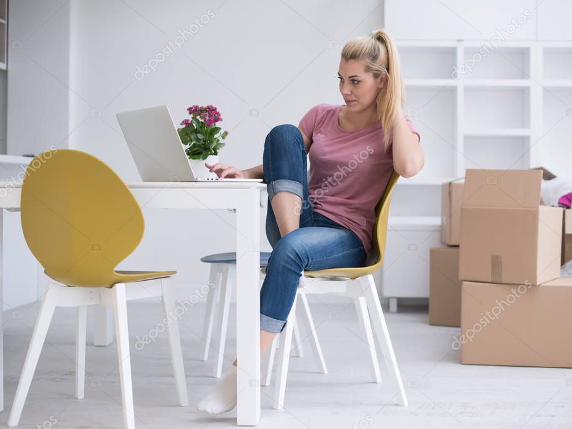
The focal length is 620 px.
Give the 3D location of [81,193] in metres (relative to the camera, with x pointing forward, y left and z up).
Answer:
(1.60, 0.52, 0.05)

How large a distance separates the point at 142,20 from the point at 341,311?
87.9 inches

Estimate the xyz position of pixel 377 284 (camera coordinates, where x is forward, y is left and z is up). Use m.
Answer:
(3.93, -0.58, -0.44)

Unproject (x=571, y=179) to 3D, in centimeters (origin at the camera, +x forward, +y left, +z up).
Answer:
(298, -138, 17)

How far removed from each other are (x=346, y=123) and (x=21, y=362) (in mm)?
1541

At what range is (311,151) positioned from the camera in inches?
79.8

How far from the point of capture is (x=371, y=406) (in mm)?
1885

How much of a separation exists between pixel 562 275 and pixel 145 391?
1744mm

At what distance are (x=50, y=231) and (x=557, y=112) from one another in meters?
3.15

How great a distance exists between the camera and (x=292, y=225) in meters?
1.86

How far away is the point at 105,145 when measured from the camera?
4025 mm

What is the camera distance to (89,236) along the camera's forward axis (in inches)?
63.6

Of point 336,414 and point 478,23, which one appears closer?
point 336,414

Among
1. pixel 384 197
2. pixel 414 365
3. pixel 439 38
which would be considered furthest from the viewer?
pixel 439 38

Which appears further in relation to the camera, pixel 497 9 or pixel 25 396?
pixel 497 9

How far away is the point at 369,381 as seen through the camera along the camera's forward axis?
2164mm

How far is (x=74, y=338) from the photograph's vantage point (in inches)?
112

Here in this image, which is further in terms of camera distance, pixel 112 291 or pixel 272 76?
pixel 272 76

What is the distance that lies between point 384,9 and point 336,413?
2.61 meters

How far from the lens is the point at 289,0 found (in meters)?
3.90

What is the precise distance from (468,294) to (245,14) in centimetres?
240

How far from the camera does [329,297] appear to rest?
3893 mm

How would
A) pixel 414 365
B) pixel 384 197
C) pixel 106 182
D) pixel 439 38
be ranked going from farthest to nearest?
pixel 439 38
pixel 414 365
pixel 384 197
pixel 106 182
